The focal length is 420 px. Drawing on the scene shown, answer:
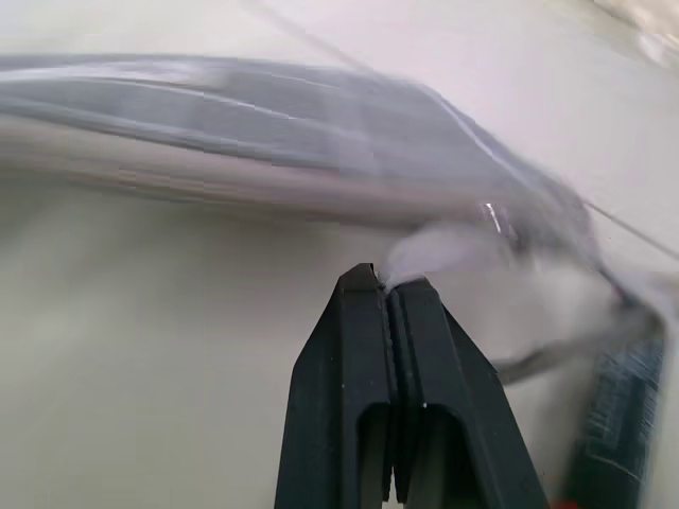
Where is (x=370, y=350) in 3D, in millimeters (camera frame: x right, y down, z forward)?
(5, 15, 63)

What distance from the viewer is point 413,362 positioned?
2.44 inches

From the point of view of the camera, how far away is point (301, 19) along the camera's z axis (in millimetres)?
257

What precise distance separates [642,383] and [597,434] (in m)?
0.02

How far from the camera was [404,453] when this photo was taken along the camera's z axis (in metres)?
0.06

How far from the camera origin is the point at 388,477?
0.06 meters

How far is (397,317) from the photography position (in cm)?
7.0

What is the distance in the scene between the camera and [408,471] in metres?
0.06

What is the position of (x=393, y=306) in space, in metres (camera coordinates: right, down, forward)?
(0.010, 0.009, 0.072)

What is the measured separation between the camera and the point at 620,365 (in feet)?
0.43

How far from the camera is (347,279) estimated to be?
0.08 meters

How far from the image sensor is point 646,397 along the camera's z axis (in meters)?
0.13

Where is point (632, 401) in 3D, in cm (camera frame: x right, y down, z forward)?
(9.0, 4.5, 12.5)
